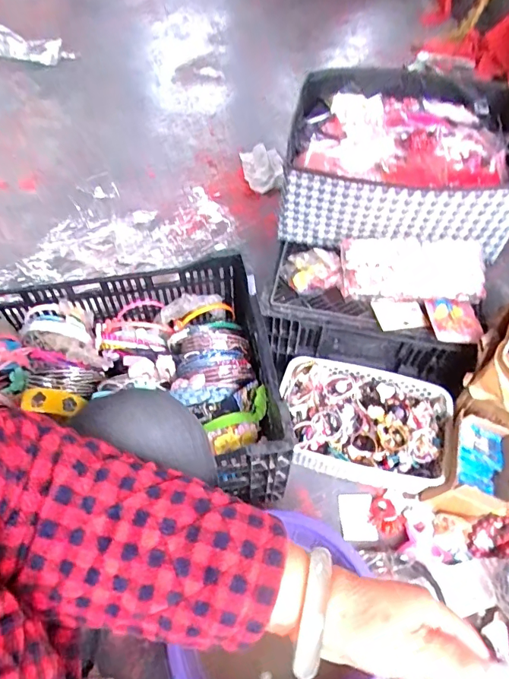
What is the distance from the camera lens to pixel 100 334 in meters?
0.856

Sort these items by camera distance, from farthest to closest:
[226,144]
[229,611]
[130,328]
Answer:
[226,144] > [130,328] > [229,611]

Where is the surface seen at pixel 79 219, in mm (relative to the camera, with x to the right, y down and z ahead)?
(-447, -303, 1159)

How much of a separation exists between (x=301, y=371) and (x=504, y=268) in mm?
619

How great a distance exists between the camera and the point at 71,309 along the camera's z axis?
0.864m

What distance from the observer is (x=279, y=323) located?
33.27 inches

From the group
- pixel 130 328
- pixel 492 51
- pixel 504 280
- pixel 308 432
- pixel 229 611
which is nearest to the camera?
pixel 229 611

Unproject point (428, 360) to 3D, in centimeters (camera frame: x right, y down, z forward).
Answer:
(31.6, 4.1, 84.4)

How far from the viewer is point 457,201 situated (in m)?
0.753

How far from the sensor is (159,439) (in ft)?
1.193

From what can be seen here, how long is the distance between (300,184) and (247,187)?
0.623 meters

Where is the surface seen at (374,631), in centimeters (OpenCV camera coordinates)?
(6.8, 16.7, 25.2)

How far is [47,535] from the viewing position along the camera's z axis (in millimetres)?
259

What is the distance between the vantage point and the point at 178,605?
0.261m

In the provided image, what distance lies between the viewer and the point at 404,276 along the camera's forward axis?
81.0 centimetres

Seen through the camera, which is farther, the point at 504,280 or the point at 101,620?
the point at 504,280

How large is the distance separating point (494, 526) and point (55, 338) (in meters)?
0.833

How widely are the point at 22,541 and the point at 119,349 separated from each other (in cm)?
58.9

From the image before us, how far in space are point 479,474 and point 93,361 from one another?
69.4cm

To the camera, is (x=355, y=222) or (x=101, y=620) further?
(x=355, y=222)

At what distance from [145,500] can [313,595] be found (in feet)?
0.389

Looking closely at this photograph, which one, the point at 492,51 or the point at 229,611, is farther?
the point at 492,51

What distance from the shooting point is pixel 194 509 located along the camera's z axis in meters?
0.287
